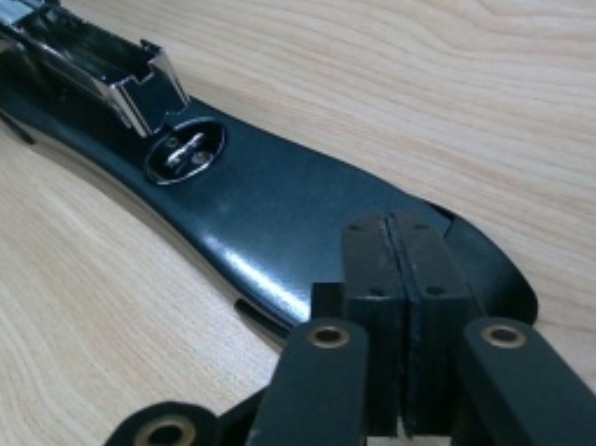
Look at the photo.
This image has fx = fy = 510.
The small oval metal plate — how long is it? 2.6 centimetres
